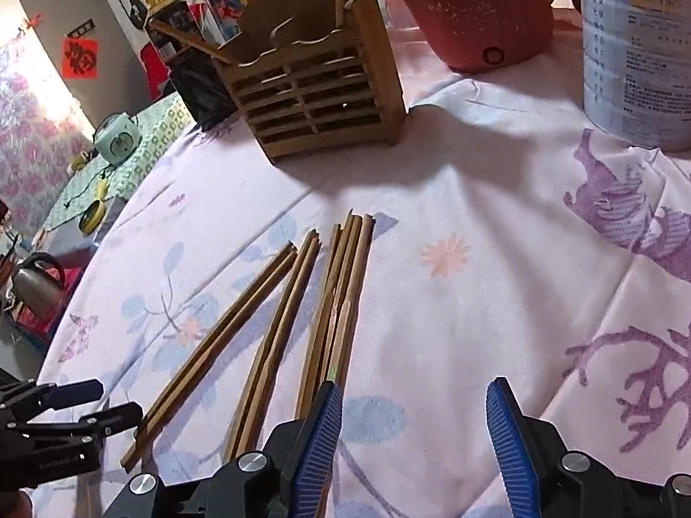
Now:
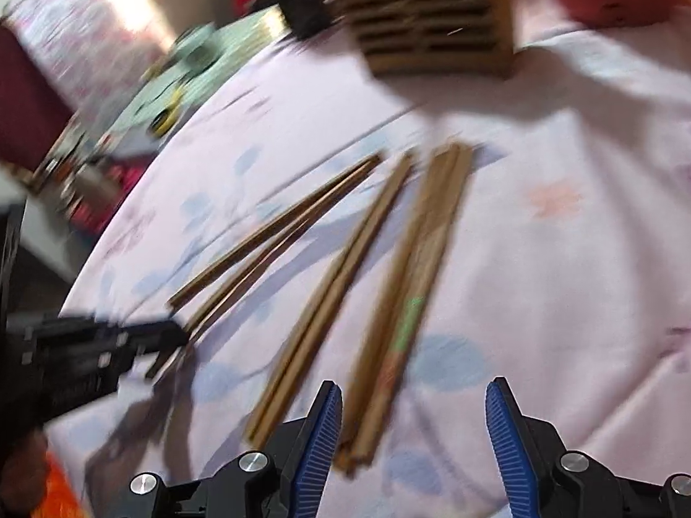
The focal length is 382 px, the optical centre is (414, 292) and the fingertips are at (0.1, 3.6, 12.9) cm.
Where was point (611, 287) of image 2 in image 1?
[507, 325]
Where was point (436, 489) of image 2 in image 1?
out of view
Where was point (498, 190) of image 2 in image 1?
[394, 257]
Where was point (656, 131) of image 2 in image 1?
[538, 167]
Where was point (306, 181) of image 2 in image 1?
[227, 273]
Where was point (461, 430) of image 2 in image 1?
[391, 476]
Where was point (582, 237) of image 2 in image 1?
[475, 285]
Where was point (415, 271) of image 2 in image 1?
[332, 344]
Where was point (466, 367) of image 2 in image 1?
[384, 423]
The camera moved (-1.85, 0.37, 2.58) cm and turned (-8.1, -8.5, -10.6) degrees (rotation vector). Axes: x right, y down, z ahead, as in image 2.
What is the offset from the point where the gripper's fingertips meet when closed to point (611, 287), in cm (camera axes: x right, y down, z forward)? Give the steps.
Match in image 1: (507, 325)
Lens distortion: too large to triangulate
Estimated depth ~ 16.8 cm
Right of the camera ~ 9.6 cm
Down from the camera ~ -0.3 cm
Offset = (right, down, depth) - fingertips = (9.6, -0.3, 16.8) - (0.1, 3.6, 12.9) = (9.5, -3.9, 3.9) cm
Would closing now pinch that exact spot? no
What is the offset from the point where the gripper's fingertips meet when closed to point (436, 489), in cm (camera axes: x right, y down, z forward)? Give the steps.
Match in image 1: out of view, so can't triangulate
Estimated depth ~ 14.4 cm
Right of the camera ~ 0.9 cm
Down from the camera ~ 8.2 cm
Offset = (right, down, depth) - fingertips = (0.9, 8.2, 14.4) - (0.1, 3.6, 12.9) = (0.8, 4.6, 1.5) cm
Would closing now pinch that exact spot? no
